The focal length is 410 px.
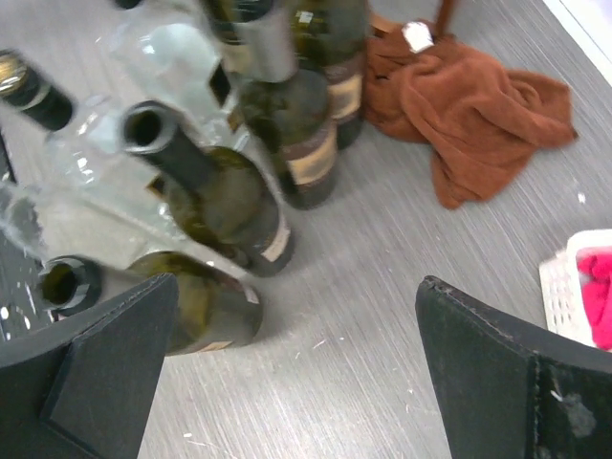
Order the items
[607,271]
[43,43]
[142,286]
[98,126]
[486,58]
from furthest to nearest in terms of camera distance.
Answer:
[43,43] → [486,58] → [607,271] → [98,126] → [142,286]

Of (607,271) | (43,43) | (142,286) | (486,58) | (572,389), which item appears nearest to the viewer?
(572,389)

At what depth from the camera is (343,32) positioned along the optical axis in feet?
1.034

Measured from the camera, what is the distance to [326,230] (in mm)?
475

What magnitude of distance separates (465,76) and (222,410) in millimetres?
443

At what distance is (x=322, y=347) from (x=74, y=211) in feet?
1.077

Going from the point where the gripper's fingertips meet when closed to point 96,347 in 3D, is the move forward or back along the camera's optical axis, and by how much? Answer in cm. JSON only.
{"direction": "back", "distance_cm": 5.7}

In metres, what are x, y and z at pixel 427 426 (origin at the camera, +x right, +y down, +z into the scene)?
(0.123, 0.199, 0.415)

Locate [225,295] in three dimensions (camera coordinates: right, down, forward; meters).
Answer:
(-0.062, 0.050, 0.314)

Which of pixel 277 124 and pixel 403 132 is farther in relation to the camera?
pixel 403 132

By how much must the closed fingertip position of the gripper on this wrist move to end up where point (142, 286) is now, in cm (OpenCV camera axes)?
(-4.6, -0.2, -2.2)

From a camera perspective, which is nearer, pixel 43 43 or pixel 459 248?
pixel 459 248

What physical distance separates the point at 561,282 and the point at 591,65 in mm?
283

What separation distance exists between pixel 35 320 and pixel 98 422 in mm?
480

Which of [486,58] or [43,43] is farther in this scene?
[43,43]

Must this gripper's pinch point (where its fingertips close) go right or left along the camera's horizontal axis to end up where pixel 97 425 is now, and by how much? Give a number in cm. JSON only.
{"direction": "left", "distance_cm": 4.3}

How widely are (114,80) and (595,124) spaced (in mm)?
600

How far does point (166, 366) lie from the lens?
45.5cm

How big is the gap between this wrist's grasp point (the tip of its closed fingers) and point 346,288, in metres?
0.315

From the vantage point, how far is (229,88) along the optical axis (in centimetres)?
41.1

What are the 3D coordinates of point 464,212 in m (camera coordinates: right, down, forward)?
(0.177, -0.019, 0.464)

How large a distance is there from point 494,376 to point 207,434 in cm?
41.6

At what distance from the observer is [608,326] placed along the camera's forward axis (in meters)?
0.366

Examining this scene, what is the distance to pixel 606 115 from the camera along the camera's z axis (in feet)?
1.556

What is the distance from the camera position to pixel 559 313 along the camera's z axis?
395 millimetres

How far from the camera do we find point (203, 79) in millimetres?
362

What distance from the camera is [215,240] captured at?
11.67 inches
